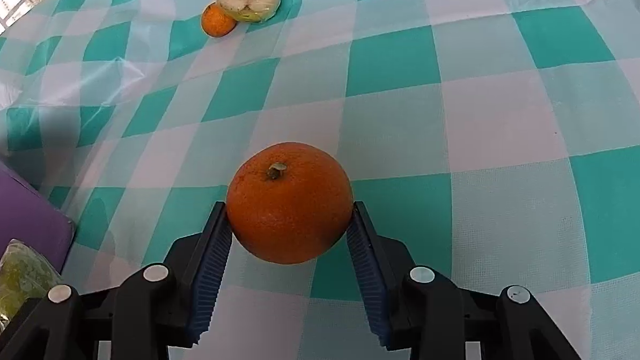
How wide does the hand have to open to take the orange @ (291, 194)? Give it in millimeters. About 43 mm.
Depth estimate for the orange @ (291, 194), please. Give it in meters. About 0.102 m.
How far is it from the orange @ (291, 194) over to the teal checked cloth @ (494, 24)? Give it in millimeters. About 170 mm.
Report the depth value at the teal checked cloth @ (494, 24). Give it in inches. About 6.8 in.
